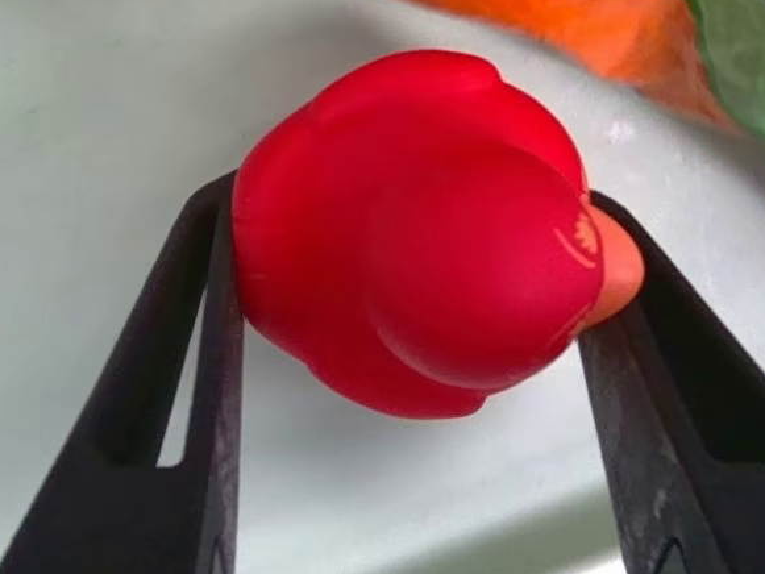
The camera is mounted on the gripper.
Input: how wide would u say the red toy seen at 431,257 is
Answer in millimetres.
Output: That'd be about 50 mm.
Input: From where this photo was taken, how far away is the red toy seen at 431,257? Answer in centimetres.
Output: Looks like 10.0 cm.
